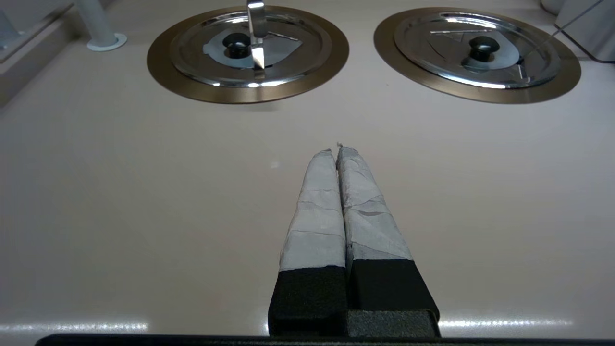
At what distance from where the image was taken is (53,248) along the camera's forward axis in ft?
0.866

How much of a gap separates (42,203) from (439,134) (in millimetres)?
416

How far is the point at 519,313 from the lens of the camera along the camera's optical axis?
0.233 metres

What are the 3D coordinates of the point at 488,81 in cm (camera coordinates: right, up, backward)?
(24.8, 13.0, -42.5)

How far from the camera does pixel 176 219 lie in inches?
11.15

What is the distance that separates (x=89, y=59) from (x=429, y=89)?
0.487m

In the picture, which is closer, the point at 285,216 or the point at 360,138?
the point at 285,216

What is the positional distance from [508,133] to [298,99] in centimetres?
25.5

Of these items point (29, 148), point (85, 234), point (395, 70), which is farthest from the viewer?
point (395, 70)

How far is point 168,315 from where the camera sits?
0.230m

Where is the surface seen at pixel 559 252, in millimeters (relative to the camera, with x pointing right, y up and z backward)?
(216, -65, -265)

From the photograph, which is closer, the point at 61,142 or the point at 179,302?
the point at 179,302

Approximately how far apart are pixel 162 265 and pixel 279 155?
0.501 feet

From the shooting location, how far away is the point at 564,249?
0.267m

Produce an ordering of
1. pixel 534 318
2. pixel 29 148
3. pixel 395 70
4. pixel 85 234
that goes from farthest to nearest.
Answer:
pixel 395 70 > pixel 29 148 > pixel 85 234 > pixel 534 318

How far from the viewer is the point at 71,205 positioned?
29.1cm

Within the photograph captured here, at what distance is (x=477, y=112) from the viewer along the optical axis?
0.388m

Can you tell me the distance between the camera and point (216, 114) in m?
0.379

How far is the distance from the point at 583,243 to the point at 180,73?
48.7 centimetres

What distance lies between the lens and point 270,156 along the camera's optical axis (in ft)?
1.099

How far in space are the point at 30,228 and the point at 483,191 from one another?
16.66 inches

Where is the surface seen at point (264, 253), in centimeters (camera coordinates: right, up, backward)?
(-3.6, -6.4, -26.3)
